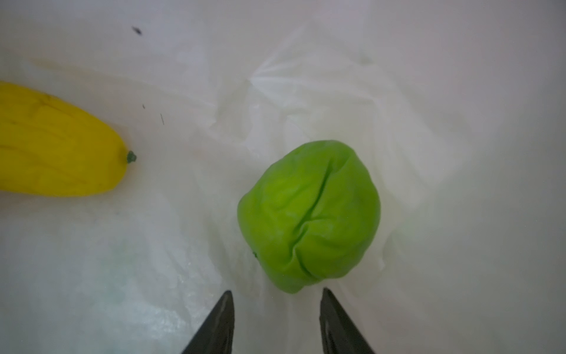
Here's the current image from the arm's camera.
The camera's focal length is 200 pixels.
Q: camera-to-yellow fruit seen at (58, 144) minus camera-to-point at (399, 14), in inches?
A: -6.5
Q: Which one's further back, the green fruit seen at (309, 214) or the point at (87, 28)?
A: point at (87, 28)
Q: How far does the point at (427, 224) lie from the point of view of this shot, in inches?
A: 6.9
